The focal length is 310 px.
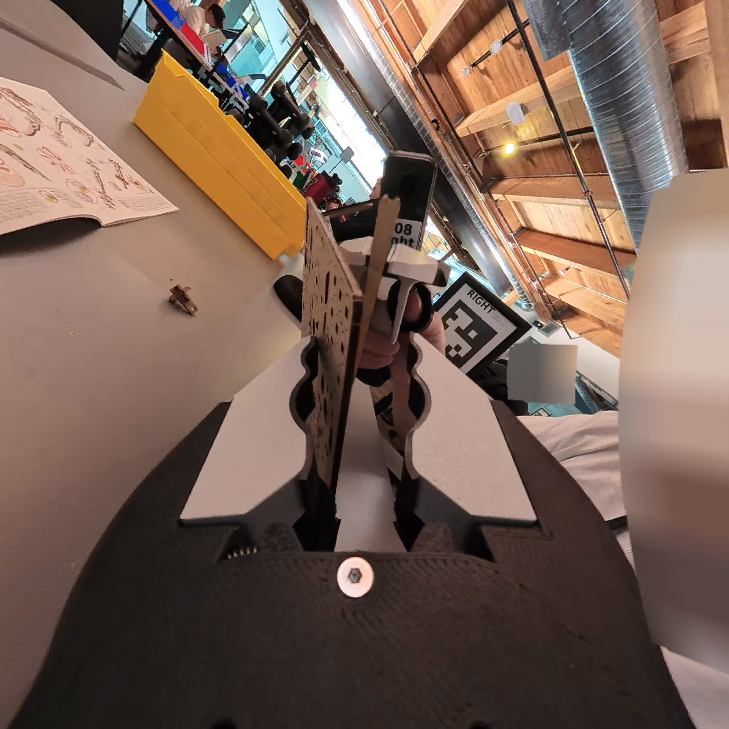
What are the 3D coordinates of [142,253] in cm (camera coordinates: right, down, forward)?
(-18.8, -9.4, 25.9)

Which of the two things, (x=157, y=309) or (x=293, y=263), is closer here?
(x=157, y=309)

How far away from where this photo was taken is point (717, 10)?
1.57 metres

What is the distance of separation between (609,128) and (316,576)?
327.0 cm

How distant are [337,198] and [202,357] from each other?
3.56 metres

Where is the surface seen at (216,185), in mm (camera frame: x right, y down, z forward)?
(-237, -286, 488)

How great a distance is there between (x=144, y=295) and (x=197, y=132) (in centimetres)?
38.0

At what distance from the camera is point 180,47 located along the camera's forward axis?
10.564 ft

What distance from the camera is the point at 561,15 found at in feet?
6.21

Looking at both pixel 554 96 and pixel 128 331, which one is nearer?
pixel 128 331

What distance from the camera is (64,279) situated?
0.596 ft

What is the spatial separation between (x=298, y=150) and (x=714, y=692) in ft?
4.94

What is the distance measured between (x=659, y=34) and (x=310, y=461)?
10.218ft

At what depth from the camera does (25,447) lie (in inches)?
4.66

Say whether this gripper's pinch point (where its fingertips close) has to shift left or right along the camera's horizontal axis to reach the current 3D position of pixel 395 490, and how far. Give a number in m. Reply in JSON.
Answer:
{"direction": "right", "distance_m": 0.039}

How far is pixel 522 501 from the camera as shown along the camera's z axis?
0.07m

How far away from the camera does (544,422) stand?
1.420 feet

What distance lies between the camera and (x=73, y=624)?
48mm

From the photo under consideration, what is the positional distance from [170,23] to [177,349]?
437.4 centimetres

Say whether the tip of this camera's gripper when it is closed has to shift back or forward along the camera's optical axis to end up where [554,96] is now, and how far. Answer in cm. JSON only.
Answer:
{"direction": "forward", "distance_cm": 288.8}

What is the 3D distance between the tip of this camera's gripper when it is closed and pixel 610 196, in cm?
463.7

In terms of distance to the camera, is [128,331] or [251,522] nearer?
[251,522]

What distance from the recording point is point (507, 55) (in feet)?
12.20

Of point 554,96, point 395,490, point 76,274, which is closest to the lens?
point 76,274

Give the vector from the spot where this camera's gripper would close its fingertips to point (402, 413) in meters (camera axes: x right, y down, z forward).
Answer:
(0.053, 0.082, 0.270)

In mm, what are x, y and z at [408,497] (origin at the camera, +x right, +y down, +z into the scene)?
(11, 34, 77)

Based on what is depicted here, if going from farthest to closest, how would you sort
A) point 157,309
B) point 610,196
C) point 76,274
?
point 610,196, point 157,309, point 76,274
